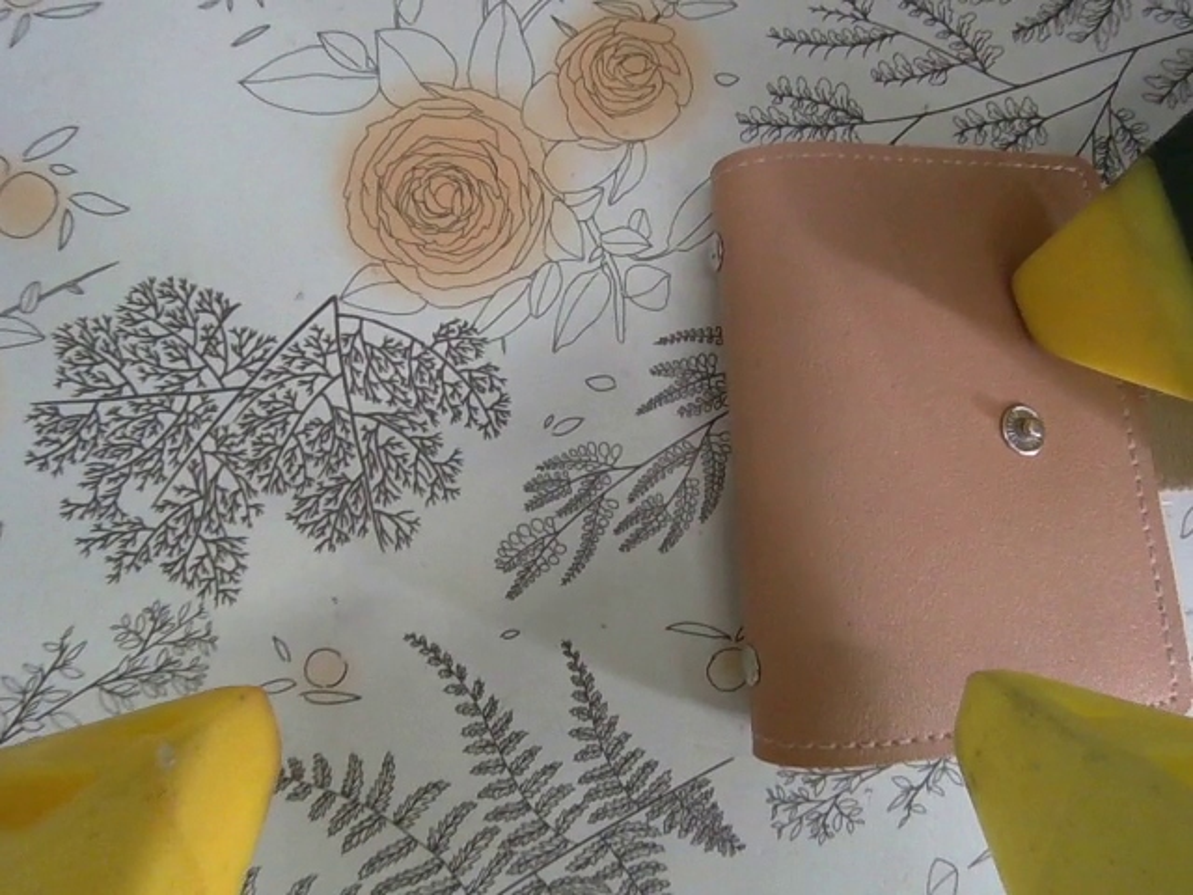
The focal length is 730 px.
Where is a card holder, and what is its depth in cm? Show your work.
Location: (946, 513)
Edges: (735, 462), (1142, 425)
Size in the image = sqrt((1142 - 735)^2 + (462 - 425)^2) = 409 px
Actual size ≈ 7.4 cm
Distance = focal length * actual size / size in the image = 730 * 7.4 / 409 = 13.2 cm
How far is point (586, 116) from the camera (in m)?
0.141
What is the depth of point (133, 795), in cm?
6.8
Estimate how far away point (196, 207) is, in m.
0.135
